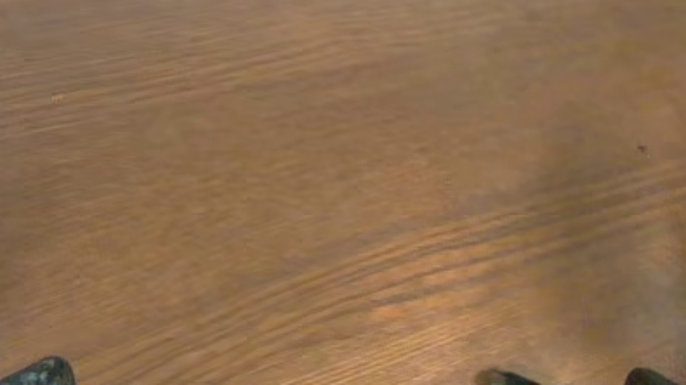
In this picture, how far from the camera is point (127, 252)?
30.0 cm

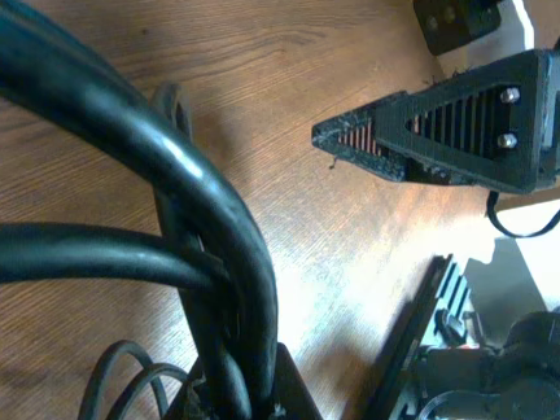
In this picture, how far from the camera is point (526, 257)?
242.9 cm

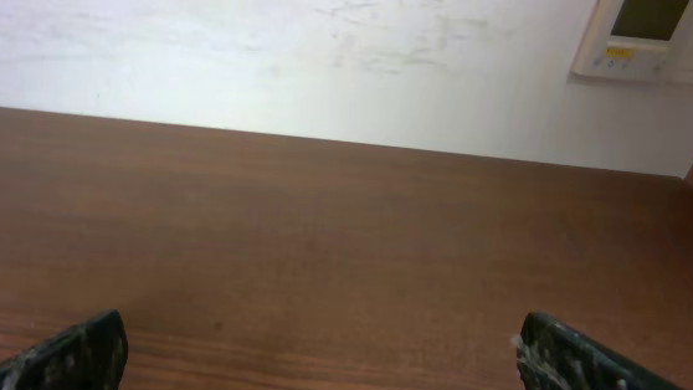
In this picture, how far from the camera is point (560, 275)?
40.9 cm

